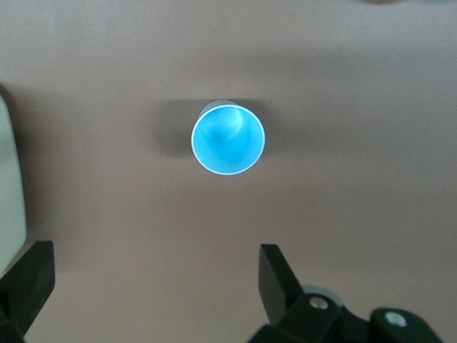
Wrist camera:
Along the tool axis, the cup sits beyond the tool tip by 29 cm.
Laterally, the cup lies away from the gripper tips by 7 cm right.
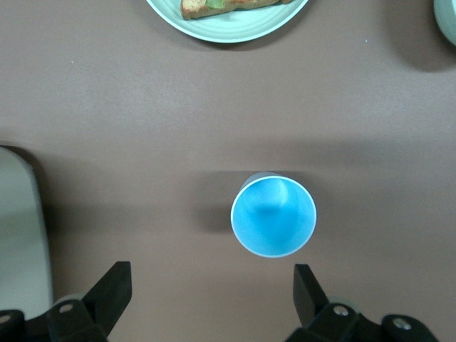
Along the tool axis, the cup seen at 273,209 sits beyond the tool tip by 17 cm.
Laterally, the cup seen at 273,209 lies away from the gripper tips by 6 cm right.
